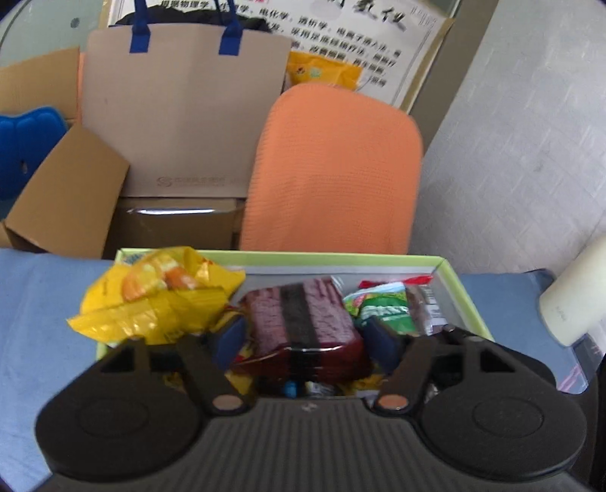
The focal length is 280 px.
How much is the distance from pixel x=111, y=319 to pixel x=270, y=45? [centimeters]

I get 54.4 cm.

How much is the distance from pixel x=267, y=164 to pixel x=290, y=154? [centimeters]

I get 4.4 cm.

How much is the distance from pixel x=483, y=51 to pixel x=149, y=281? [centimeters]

I get 103.1 cm.

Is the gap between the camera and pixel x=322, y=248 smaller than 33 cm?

nope

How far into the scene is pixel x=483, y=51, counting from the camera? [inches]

Looks like 23.8 in.

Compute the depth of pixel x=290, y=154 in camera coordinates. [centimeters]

Somewhere near 47.0 cm.

